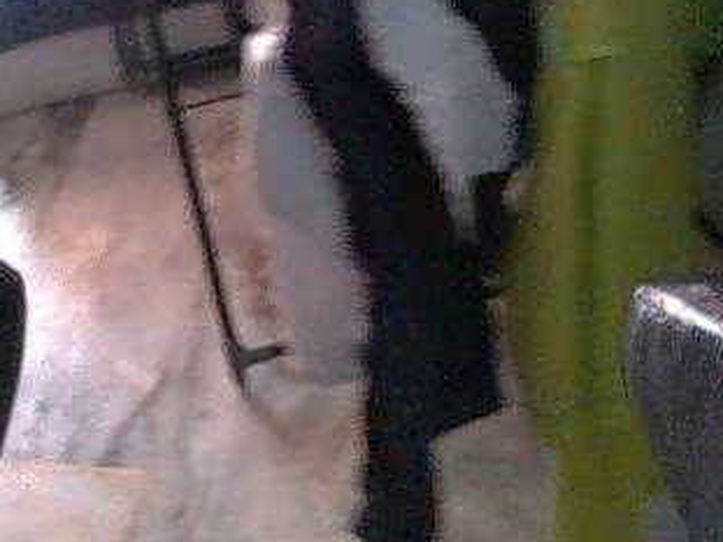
The distance between the camera and the spot at (312, 12) comes out to 0.391 m.
Depth-wise, of the spot at (219, 277) and the black-and-white garment at (410, 110), the nearer is the black-and-white garment at (410, 110).
Measured point to point, the black-and-white garment at (410, 110) and the spot at (328, 436) are 0.715 m apart.
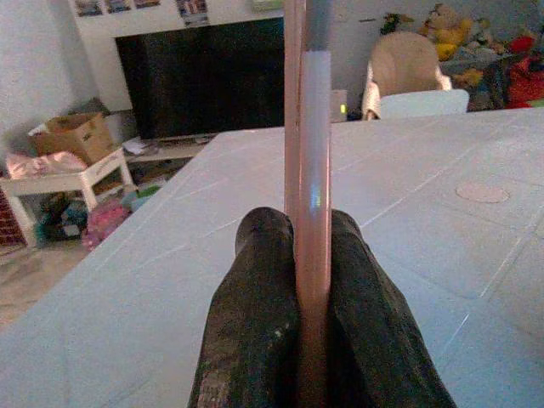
The distance between the camera and the spot at (451, 368) comes out to 0.187 m.
Depth-wise, of the spot at (189, 209) and the pink bar at (307, 154), the nearer is the pink bar at (307, 154).
Measured point to point, the spot at (189, 209) and the pink bar at (307, 154) are 0.359 m apart.
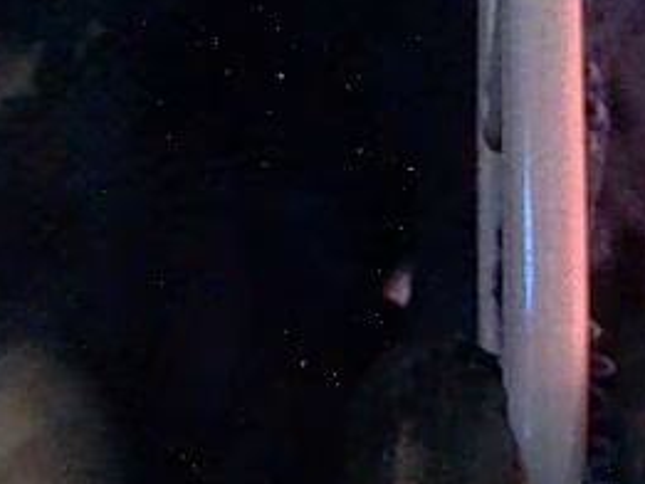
The distance between the camera and the spot at (591, 435) comes out to 0.070 m.
Measured point to point, the spot at (557, 201) and the spot at (507, 201) are 0.004 m apart.
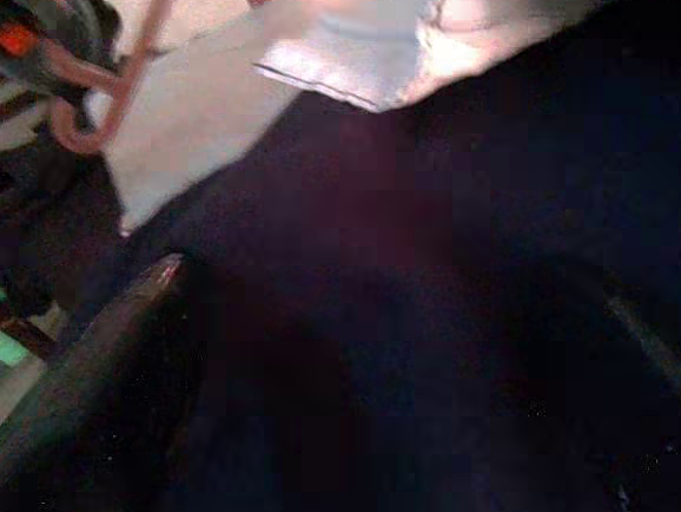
The distance between the camera and the dark fabric at (434, 258) comes out to 0.099 m.
Measured point to point, the dark fabric at (434, 258) and the spot at (438, 143) are 0.039 m apart.
